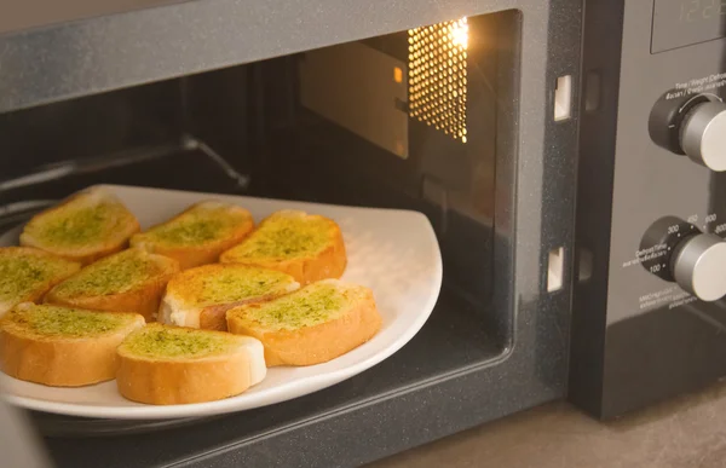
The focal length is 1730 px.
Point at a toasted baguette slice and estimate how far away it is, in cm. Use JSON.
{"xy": [310, 323], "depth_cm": 94.2}
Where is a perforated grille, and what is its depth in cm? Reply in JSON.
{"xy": [439, 76], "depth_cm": 99.7}
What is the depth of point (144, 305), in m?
0.993
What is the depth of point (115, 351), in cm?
92.9
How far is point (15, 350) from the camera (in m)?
0.922
